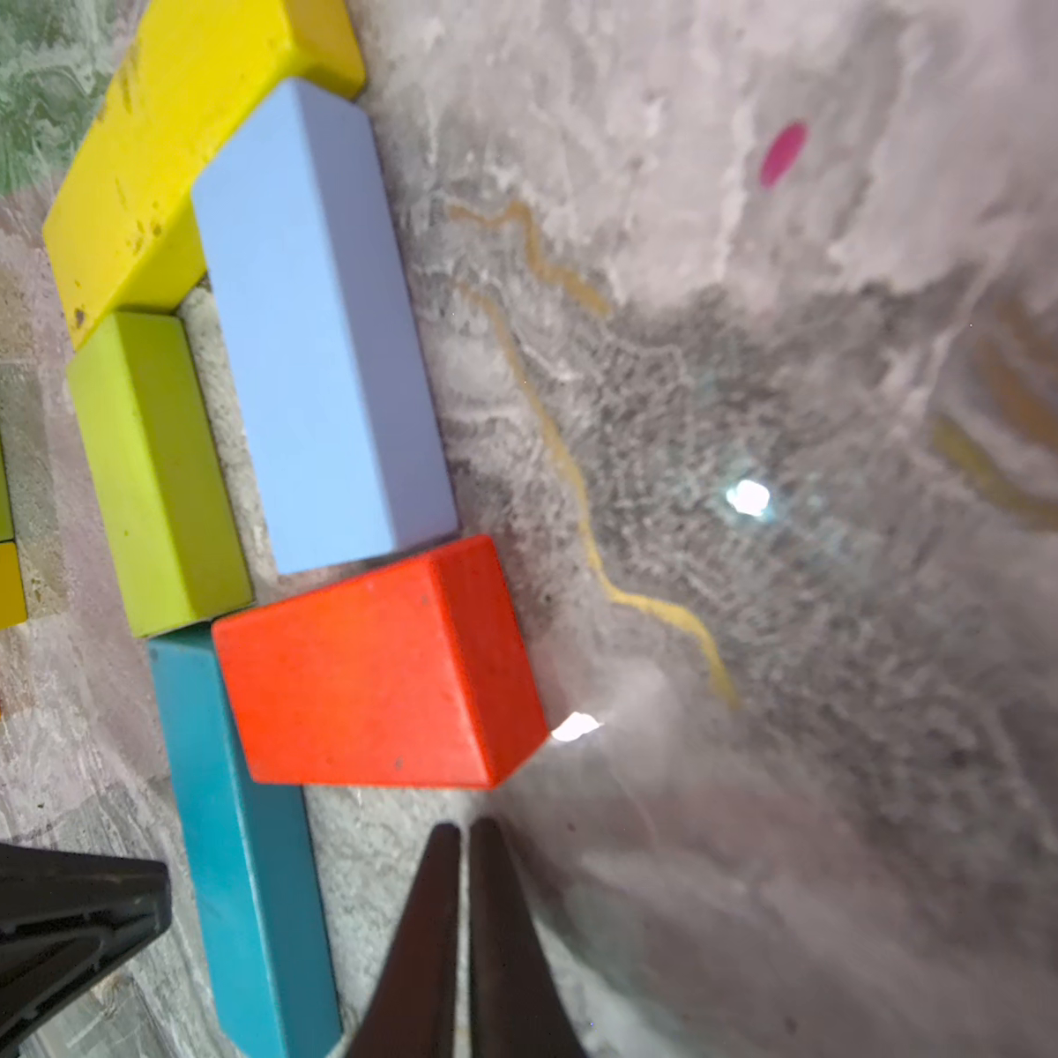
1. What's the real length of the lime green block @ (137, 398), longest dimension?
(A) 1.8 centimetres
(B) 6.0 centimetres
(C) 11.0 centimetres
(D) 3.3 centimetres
(B)
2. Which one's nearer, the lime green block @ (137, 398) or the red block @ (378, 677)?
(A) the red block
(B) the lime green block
(A)
